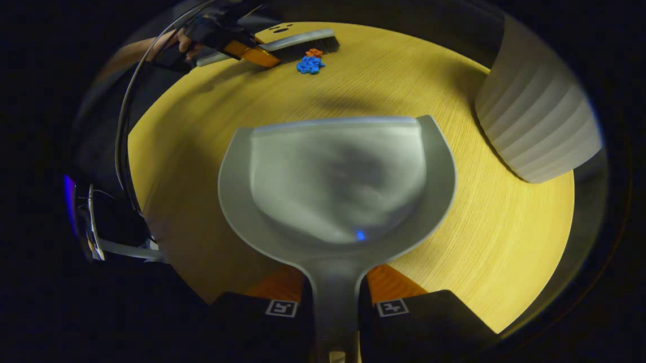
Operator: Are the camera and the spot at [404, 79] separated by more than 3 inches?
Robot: yep
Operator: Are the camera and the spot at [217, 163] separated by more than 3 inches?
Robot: yep
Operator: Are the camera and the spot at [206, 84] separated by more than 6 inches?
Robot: yep
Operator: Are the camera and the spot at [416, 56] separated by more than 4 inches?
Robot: yep
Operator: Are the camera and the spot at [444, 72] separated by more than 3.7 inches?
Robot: yep
